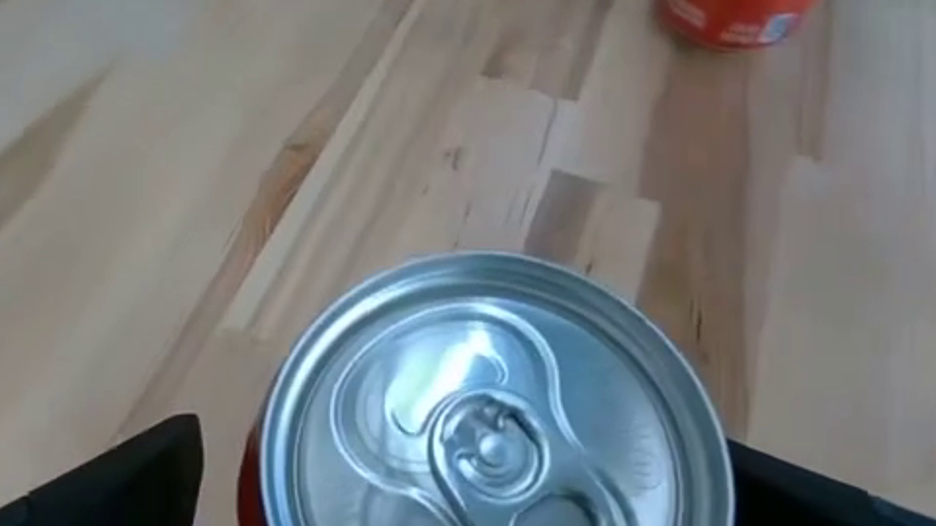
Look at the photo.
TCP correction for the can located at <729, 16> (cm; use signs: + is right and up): (13.8, 8.7)
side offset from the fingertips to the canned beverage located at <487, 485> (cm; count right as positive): 0.3
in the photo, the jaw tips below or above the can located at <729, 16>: below
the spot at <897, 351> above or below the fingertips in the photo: above
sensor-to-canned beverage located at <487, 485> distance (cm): 8.1
